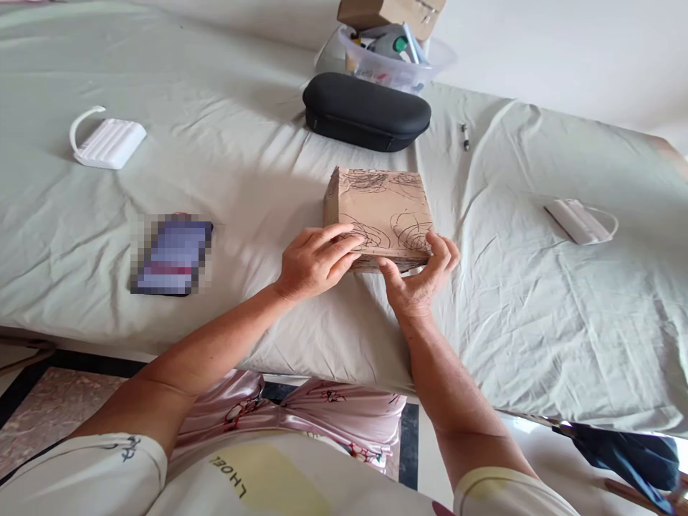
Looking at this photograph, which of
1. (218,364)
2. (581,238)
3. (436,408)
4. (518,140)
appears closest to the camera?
(218,364)

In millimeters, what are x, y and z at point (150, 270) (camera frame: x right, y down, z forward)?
(-292, 24, 302)

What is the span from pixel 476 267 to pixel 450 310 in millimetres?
133

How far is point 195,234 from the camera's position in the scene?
0.34 meters

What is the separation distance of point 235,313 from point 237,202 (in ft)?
0.89

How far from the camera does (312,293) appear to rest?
11.05 inches

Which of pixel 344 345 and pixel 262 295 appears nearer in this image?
pixel 262 295

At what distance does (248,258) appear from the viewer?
1.164 feet

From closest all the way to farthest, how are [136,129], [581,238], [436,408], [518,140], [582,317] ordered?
[436,408]
[136,129]
[582,317]
[581,238]
[518,140]

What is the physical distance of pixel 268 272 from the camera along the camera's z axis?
0.35 meters

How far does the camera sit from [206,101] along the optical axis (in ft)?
1.67

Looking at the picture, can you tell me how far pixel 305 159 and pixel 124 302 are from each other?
48.9cm

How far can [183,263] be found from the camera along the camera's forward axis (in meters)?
0.33

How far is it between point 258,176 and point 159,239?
249mm

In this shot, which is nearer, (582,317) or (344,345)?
(344,345)

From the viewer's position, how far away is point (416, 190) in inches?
14.63

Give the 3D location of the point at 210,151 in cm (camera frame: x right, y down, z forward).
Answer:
(-27.9, -29.6, 43.9)

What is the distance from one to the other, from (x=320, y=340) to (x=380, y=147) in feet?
1.79

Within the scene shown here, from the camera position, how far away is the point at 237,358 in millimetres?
264

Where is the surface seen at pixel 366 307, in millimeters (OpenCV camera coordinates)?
(34, 105, 374)

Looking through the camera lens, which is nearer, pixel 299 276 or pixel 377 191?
pixel 299 276

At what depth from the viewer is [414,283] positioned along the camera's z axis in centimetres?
30.6

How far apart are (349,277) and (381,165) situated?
14.75 inches
